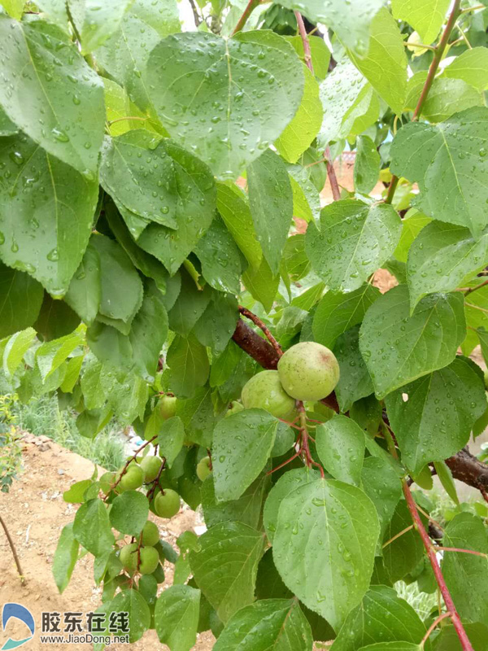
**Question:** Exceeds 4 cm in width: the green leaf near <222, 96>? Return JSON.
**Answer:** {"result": true}

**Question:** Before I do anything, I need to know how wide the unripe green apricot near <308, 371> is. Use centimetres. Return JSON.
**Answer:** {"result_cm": 3}

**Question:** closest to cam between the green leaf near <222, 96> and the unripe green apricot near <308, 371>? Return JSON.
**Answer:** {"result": "green leaf"}

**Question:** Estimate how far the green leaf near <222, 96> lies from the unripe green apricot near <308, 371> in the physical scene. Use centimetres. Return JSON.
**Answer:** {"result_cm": 17}

